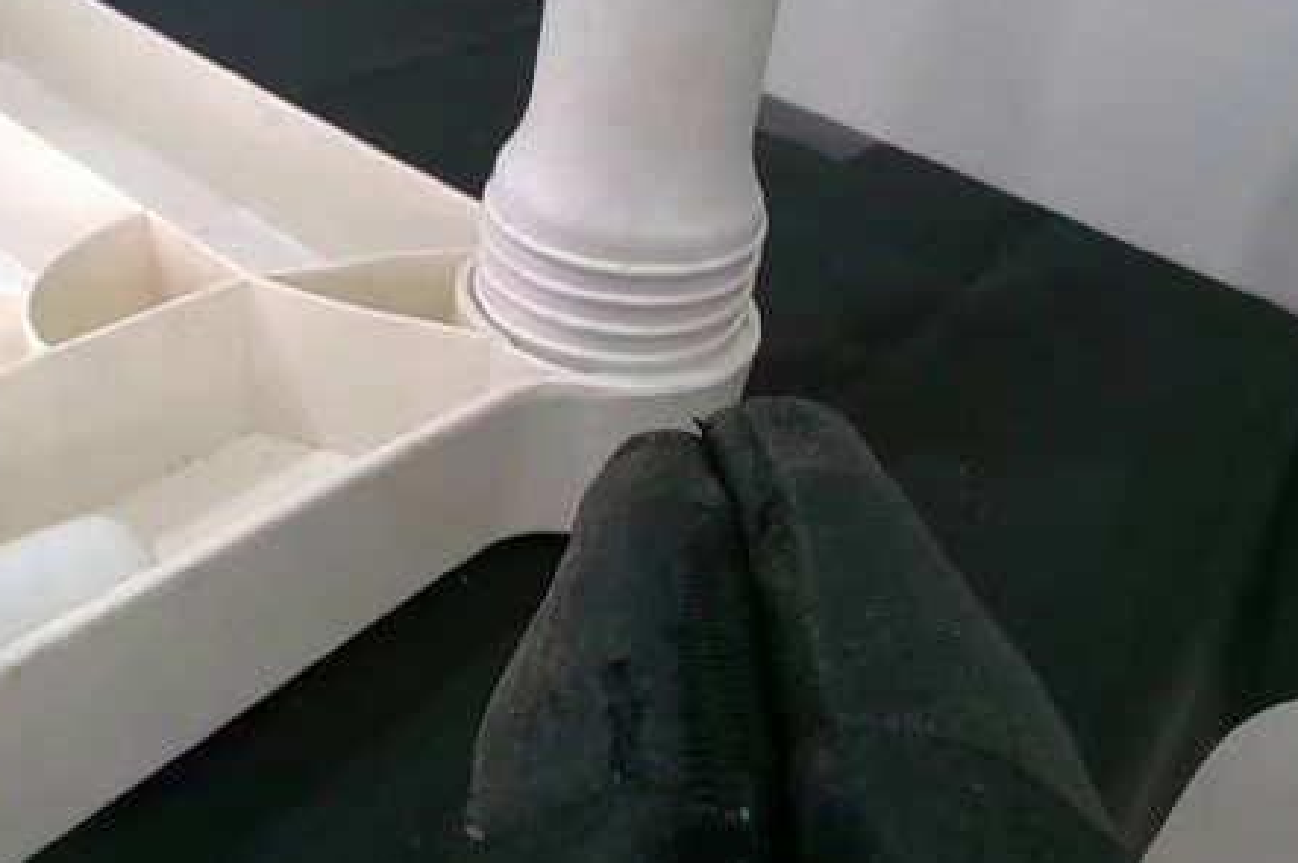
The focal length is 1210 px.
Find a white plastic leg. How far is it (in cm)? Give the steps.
Location: (621, 233)
Endpoints: (547, 21), (768, 54)
Span in the image = sqrt((768 - 547)^2 + (54 - 21)^2) = 223 px
Real span: about 3.5 cm
Depth = focal length * real span / span in the image = 1210 * 3.5 / 223 = 19.0 cm
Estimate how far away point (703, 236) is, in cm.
19.7
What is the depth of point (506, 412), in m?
0.198
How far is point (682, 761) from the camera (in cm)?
6.0
